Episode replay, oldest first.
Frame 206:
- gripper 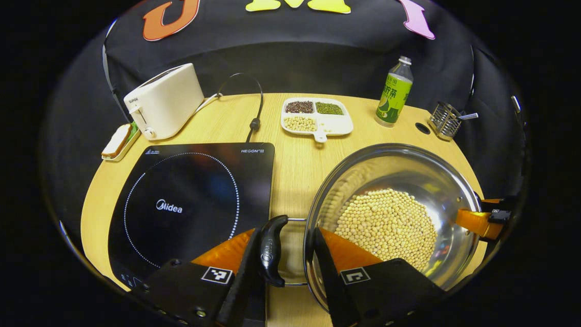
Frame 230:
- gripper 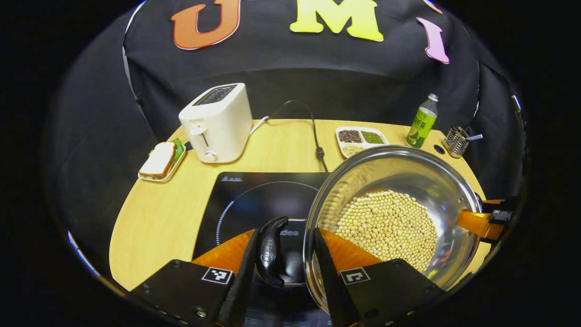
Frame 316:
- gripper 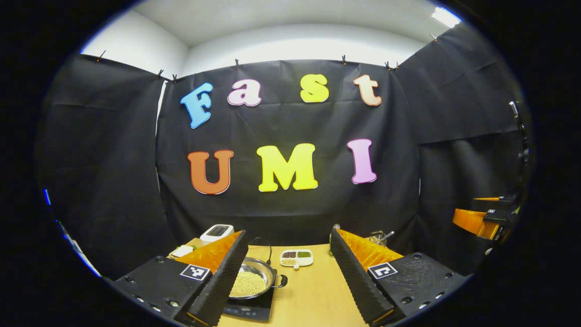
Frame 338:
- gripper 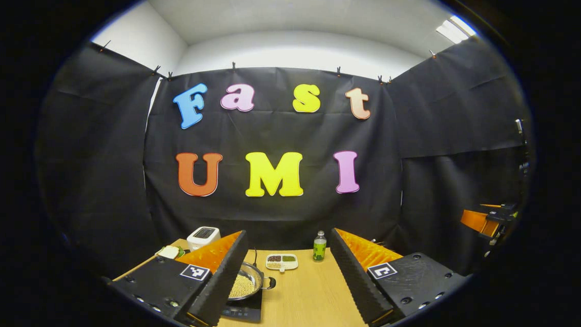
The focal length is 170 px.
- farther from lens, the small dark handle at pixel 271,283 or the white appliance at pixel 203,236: the white appliance
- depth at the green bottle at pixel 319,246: 0.653 metres
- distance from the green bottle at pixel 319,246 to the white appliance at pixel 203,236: 0.546 metres
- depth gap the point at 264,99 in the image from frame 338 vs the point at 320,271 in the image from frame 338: 0.390 metres
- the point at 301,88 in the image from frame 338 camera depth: 1.005 metres
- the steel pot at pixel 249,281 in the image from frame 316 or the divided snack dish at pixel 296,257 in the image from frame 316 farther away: the divided snack dish
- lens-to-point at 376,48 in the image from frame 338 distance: 0.993 metres
